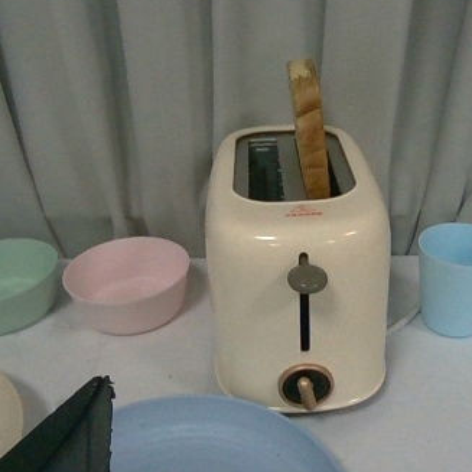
After mirroring the image left-to-right, on which side of the gripper, right or left, would the blue cup sit?
Answer: left
Would you need to add to the blue cup's x-coordinate to reach the centre's x?
Answer: no
